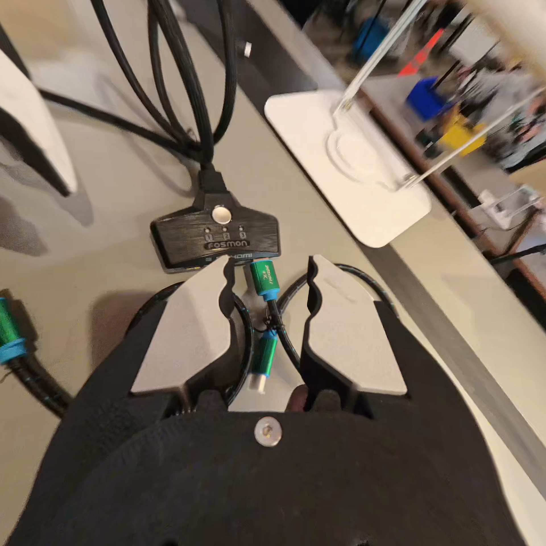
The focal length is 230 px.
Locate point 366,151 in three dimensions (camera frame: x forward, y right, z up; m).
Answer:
(0.303, 0.124, 0.161)

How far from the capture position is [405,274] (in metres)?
0.26

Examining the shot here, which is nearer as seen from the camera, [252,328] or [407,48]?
[252,328]

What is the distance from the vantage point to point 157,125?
21.8 centimetres

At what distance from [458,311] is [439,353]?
6.8 cm

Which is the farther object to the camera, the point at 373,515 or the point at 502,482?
the point at 502,482

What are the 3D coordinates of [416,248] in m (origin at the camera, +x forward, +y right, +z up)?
(0.286, 0.179, 0.031)

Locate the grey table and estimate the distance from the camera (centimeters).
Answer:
(88,236), 16.5 centimeters

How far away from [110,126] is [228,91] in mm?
128

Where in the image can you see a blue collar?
(271, 295)

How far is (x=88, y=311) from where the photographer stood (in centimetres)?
15.0

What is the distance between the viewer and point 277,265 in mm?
210

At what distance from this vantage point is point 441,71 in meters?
3.95

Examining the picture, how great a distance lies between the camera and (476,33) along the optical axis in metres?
1.69

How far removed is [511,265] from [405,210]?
147.3 cm

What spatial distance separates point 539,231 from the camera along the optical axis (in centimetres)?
129.9

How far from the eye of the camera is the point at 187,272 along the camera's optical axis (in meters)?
0.18

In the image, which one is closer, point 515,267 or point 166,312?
point 166,312

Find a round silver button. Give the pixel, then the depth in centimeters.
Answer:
(222,215), 17.8 centimeters

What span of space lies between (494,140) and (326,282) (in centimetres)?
228.6
